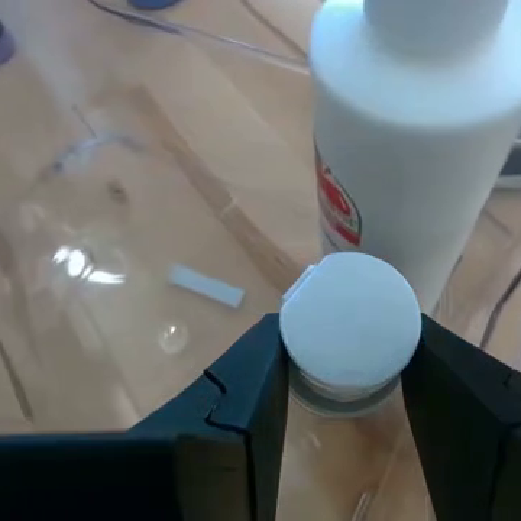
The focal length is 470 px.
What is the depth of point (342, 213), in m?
0.126
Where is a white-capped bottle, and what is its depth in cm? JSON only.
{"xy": [349, 330], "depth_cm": 9.1}
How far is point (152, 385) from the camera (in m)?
0.209
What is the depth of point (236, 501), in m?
0.055
